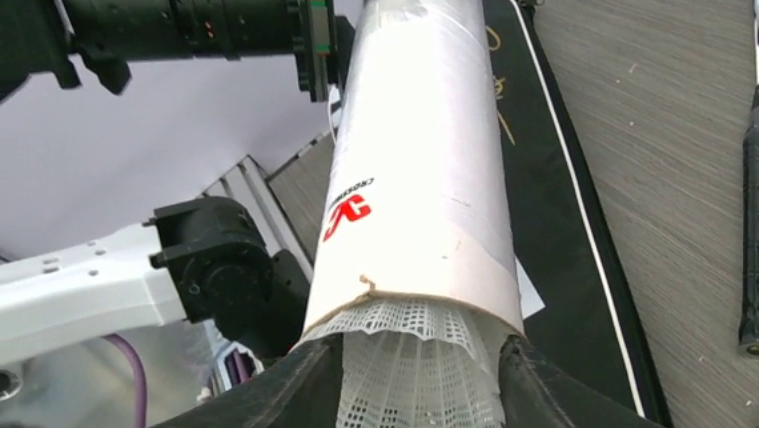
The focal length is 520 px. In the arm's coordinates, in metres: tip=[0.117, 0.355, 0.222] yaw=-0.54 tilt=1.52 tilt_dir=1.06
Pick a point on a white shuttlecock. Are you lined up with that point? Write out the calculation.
White shuttlecock: pixel (416, 398)
Where the gripper would land if lowered straight down: (418, 346)
Gap right in the image ≈ -0.011 m
Gap up in the image ≈ -0.005 m
Image right, in the arm's axes = (cos(yaw), sin(yaw)) = (cos(-0.54), sin(-0.54)) = (0.858, -0.514)
Image up, in the arm's axes = (-sin(yaw), cos(yaw)) = (0.514, 0.858)
Move = gap right × image right + gap up × image up = -0.011 × (0.858, -0.514) + (-0.005) × (0.514, 0.858) = (-0.012, 0.001) m
New position = tip + move = (0.117, 0.355) + (-0.012, 0.001) = (0.105, 0.356) m
Length of the move = √((-0.012)² + 0.001²) = 0.012 m
Lined up (within 0.02 m)? 0.012 < 0.02, so yes
